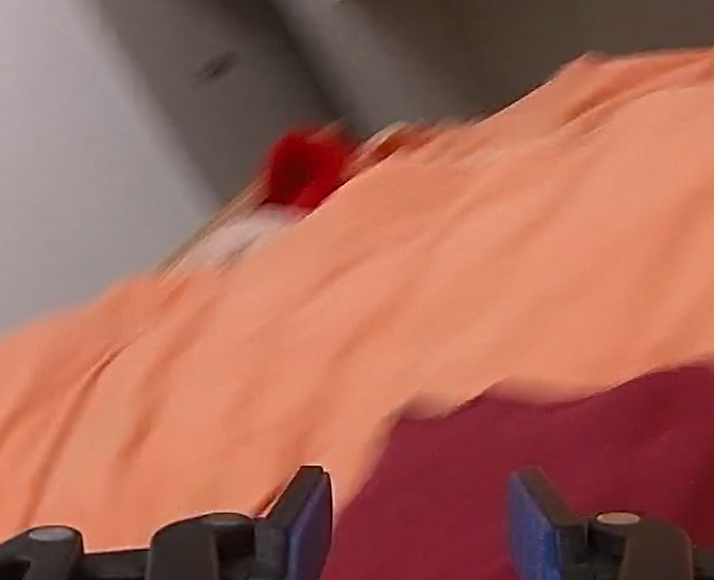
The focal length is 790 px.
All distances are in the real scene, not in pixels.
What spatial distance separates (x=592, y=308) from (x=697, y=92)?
0.289 metres

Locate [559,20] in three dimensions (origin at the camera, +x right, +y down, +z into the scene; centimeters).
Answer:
(62.6, -85.5, 237.2)

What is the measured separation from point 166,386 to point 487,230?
0.353 metres

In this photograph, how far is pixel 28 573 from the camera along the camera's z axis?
0.082 m

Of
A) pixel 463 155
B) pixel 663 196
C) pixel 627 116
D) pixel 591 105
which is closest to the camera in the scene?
pixel 663 196

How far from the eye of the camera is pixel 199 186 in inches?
96.16

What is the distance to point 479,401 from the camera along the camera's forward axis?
38.6cm

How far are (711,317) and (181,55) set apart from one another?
2.305 meters

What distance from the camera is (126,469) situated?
633 mm

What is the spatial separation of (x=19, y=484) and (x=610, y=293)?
58.6 centimetres

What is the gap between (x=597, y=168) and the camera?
24.14 inches

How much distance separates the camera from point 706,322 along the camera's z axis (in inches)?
15.68

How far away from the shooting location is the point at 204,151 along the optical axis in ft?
8.103

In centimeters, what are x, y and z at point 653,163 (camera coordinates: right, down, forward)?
(21.9, -9.5, 56.1)

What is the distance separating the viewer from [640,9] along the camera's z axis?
222.5 centimetres

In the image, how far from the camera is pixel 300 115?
2.810 metres

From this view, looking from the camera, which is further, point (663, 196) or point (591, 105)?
point (591, 105)

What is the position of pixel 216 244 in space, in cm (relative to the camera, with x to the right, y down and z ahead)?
(-21.6, -7.0, 121.7)

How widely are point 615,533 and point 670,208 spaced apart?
0.449 meters

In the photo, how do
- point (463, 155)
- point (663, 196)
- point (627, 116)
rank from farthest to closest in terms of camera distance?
1. point (463, 155)
2. point (627, 116)
3. point (663, 196)

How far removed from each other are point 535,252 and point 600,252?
58 mm

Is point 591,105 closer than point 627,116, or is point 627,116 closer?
point 627,116
